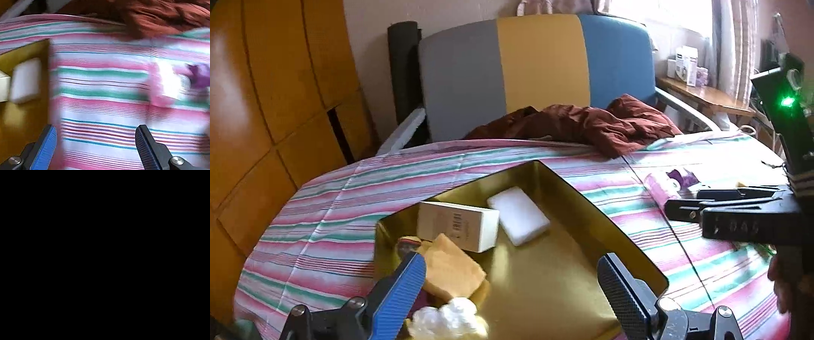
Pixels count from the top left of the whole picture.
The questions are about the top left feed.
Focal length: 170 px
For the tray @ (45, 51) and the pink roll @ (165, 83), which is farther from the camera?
the tray

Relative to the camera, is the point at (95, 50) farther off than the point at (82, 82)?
yes

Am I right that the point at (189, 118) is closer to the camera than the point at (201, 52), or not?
yes

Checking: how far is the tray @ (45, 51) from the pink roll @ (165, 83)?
236 mm

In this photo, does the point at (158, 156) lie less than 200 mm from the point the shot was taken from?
yes

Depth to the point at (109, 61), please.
315 mm

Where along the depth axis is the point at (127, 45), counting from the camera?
339 mm

